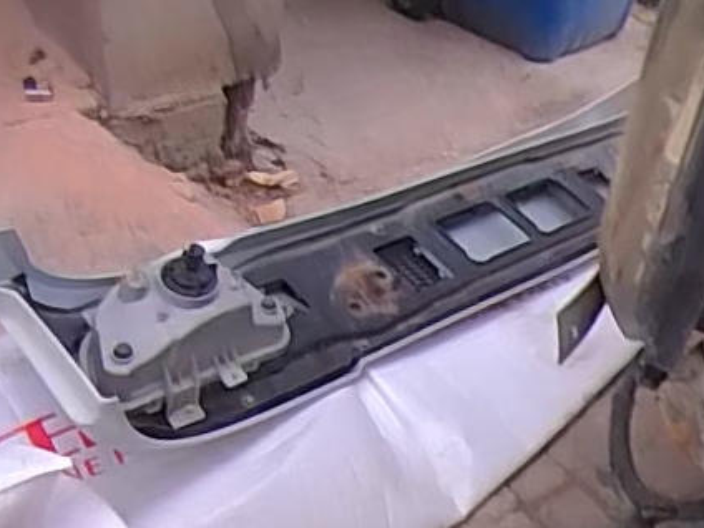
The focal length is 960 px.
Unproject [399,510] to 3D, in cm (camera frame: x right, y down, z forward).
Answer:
(5.9, 30.5, 118.9)

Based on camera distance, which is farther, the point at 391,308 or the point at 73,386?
the point at 391,308

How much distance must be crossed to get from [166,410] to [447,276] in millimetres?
564

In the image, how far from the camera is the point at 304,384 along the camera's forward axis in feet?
4.147

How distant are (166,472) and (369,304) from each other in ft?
1.372

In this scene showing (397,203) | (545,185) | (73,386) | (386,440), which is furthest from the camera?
(545,185)

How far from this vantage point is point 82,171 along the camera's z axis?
5.106 ft

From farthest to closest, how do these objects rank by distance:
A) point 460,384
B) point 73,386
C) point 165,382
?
point 460,384 → point 165,382 → point 73,386

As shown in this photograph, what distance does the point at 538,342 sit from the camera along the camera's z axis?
152.6cm

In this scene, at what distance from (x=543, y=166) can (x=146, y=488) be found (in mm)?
1051

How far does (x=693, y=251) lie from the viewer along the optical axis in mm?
423

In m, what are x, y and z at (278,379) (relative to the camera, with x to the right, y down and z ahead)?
(-0.096, 0.150, 1.251)

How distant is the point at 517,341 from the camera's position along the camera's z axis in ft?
4.992

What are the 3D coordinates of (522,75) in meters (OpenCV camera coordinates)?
(0.426, -0.472, 2.404)

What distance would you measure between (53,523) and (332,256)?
648mm

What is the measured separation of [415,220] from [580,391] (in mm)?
407

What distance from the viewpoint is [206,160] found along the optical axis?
6.075ft

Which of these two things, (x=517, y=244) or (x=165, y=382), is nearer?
(x=165, y=382)

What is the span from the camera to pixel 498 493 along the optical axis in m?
1.284

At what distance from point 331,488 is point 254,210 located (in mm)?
840

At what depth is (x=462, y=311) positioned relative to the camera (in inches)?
59.27

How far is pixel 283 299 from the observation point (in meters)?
1.320
